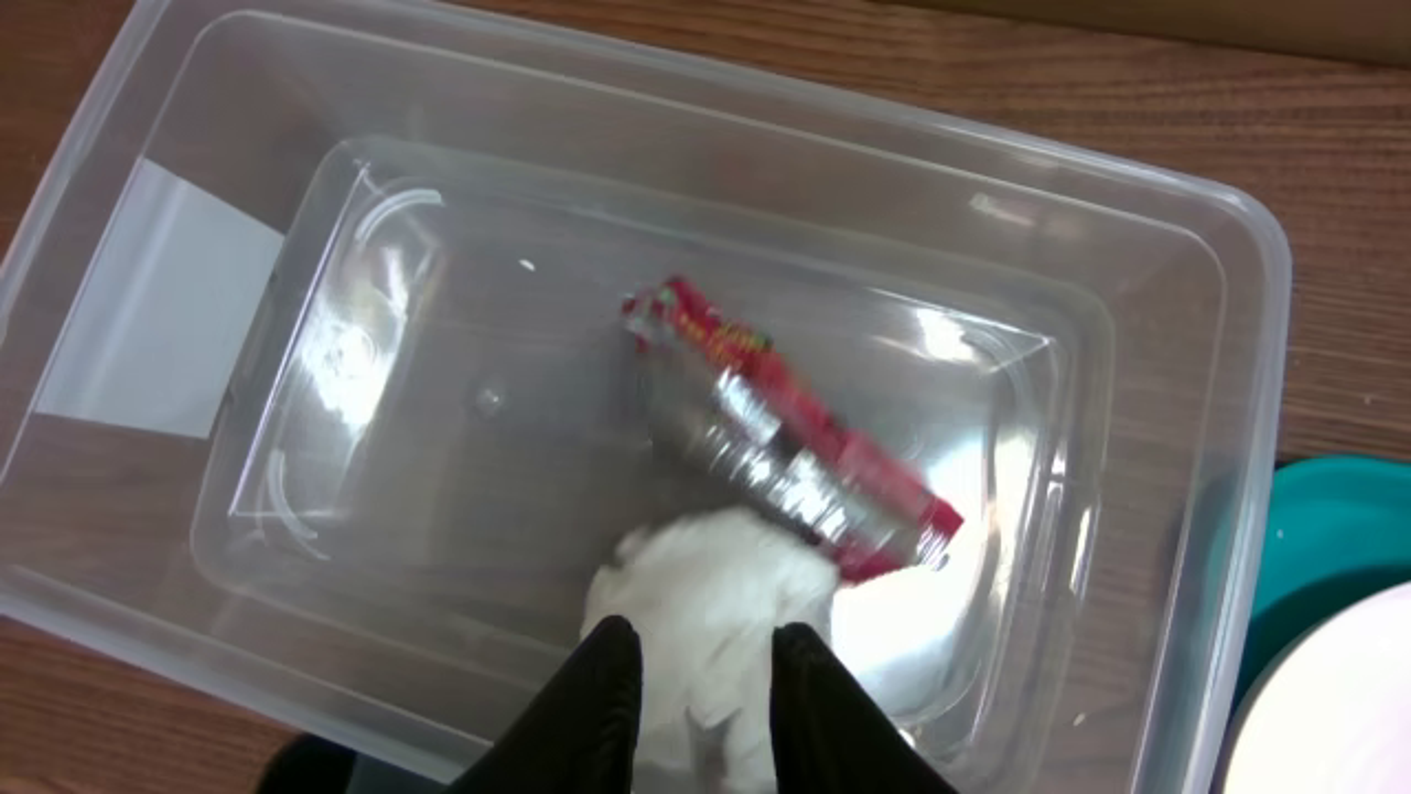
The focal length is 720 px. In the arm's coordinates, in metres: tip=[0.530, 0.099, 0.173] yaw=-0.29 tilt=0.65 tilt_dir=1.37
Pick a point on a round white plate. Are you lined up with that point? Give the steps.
Round white plate: pixel (1319, 739)
Spot straight below the gripper: (738, 580)
Gap right in the image ≈ 0.193 m
Gap up in the image ≈ -0.049 m
Image right, in the arm's axes = (cos(yaw), sin(yaw)) = (cos(-0.29), sin(-0.29)) = (0.958, -0.286)
Image up, in the arm's axes = (-sin(yaw), cos(yaw)) = (0.286, 0.958)
Move = gap right × image right + gap up × image up = 0.193 × (0.958, -0.286) + (-0.049) × (0.286, 0.958) = (0.171, -0.102) m
Goal = tip + move = (0.530, 0.099) + (0.171, -0.102) = (0.701, -0.003) m
Distance to move = √(0.171² + (-0.102)²) = 0.199 m
Lined up (within 0.02 m)? 0.199 ≥ 0.02, so no
